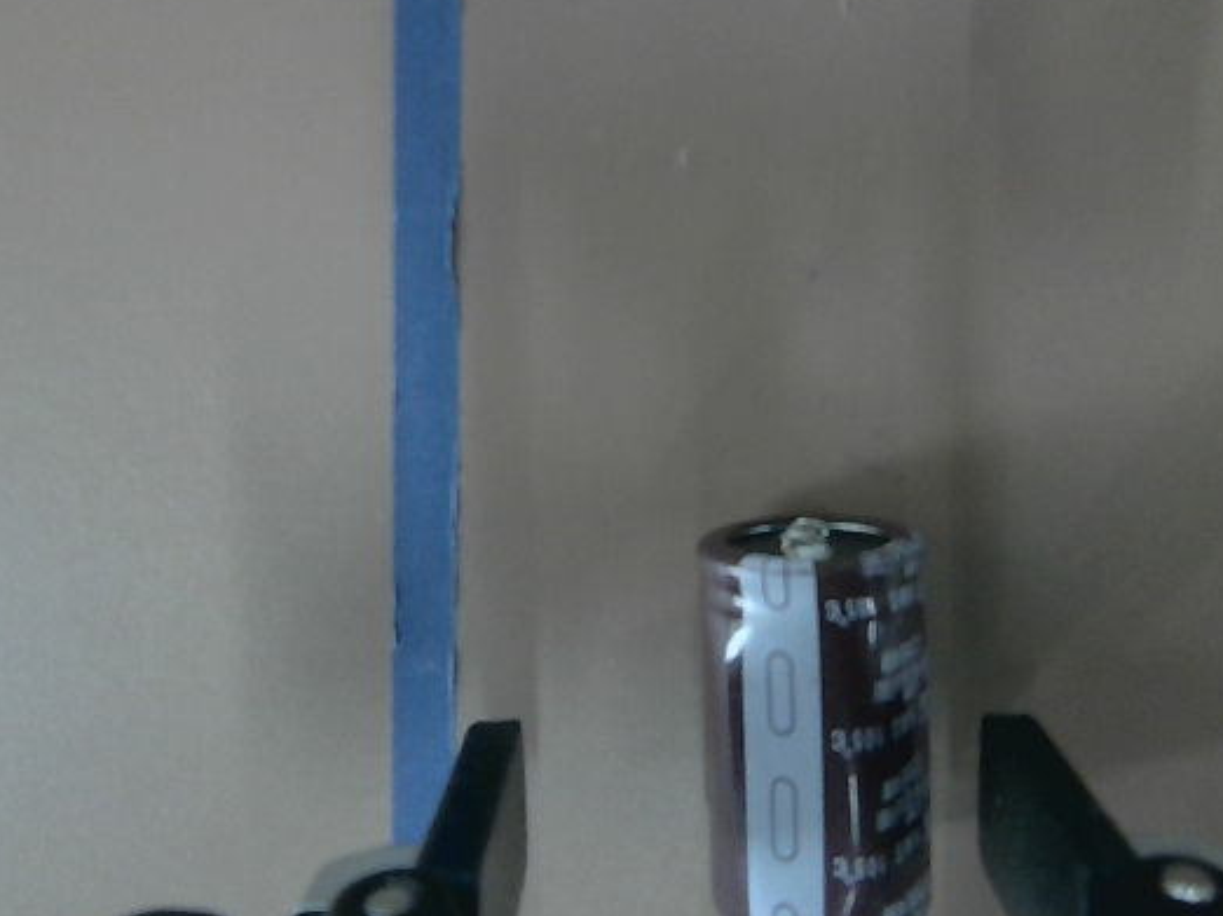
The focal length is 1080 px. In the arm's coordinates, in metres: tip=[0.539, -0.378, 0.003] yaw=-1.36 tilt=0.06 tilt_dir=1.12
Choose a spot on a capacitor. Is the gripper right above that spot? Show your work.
Capacitor: at (823, 741)
Where the gripper would land: (746, 769)
Gap right in the image ≈ 0.008 m
Gap up in the image ≈ 0.015 m
Image right, in the arm's axes = (cos(yaw), sin(yaw)) = (cos(-1.36), sin(-1.36)) = (0.209, -0.978)
Image up, in the arm's axes = (-sin(yaw), cos(yaw)) = (0.978, 0.209)
Move = gap right · image right + gap up · image up = 0.008 · (0.209, -0.978) + 0.015 · (0.978, 0.209) = (0.016, -0.005) m
New position = tip + move = (0.539, -0.378) + (0.016, -0.005) = (0.555, -0.383) m
Length of the move = √(0.016² + (-0.005)²) = 0.017 m
Lined up (within 0.02 m)? 0.017 < 0.02, so yes
